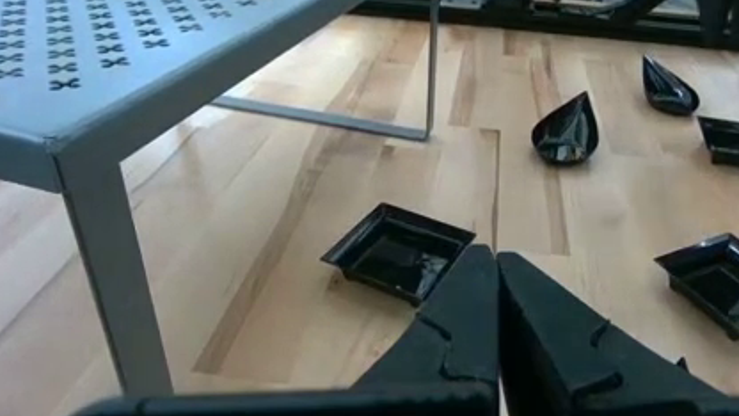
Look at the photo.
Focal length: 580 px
I need to know whether the grey perforated rack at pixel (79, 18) is less than 0.09 m from the hand's fingertips. (yes/no) no
Right or left: which way to slide the gripper toward the square plate at pixel (731, 281)? right
would 0.1 m of forward travel leave the gripper short of the square plate at pixel (731, 281)
(yes/no) yes
camera view, up or down, to get the fingers pointed at the square plate at pixel (731, 281) down
